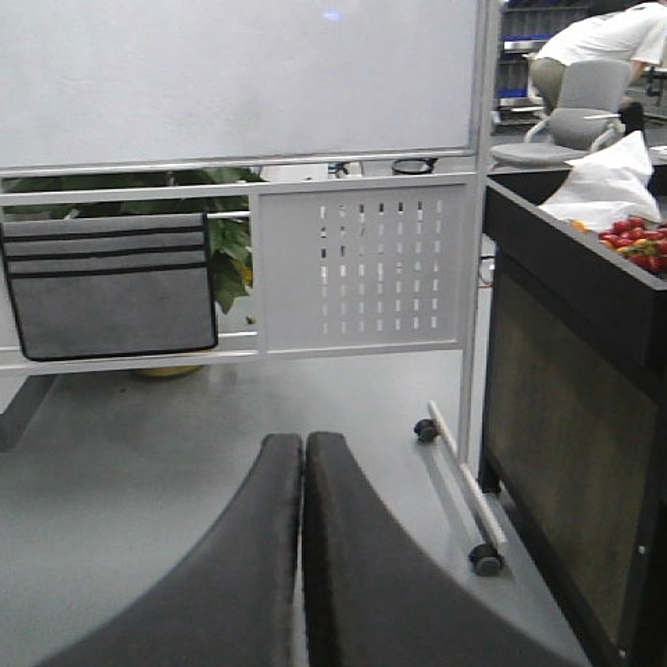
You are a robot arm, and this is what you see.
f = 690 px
Q1. Is the grey striped pouch thinner than 280 mm across? (yes/no)
A1. No

Q2. Which direction must the grey striped pouch be moved, horizontally, to be centred in the photograph?
A2. right

